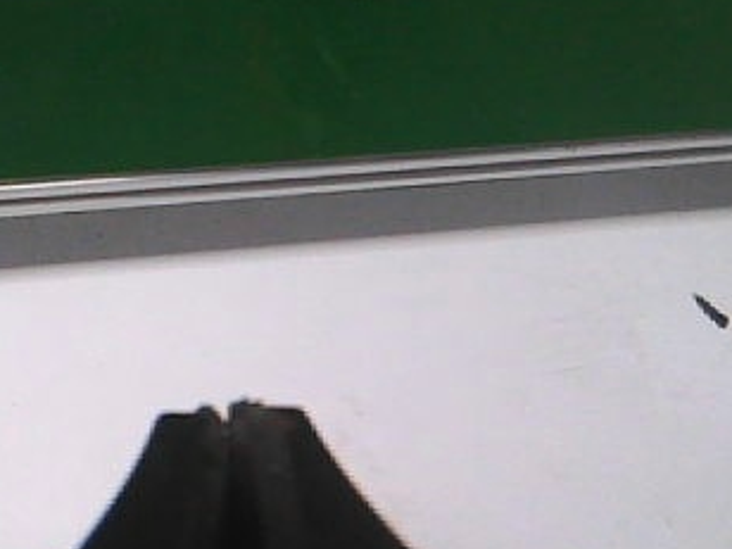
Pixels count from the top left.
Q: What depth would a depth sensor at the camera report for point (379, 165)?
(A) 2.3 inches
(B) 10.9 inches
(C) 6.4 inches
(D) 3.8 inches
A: (B)
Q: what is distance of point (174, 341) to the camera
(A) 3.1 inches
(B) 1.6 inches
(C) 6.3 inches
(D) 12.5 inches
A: (D)
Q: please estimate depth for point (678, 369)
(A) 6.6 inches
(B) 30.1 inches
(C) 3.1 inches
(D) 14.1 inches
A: (D)
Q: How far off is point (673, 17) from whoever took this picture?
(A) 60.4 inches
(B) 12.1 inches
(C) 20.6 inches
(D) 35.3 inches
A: (B)
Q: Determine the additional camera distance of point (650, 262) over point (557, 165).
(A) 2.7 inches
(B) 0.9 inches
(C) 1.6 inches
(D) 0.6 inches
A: (A)
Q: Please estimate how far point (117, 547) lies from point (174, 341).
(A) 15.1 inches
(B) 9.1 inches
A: (B)
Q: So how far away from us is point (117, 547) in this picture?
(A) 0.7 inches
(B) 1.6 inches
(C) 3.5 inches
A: (C)
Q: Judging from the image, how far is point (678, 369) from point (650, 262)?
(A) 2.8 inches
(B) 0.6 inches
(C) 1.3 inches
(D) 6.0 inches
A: (C)
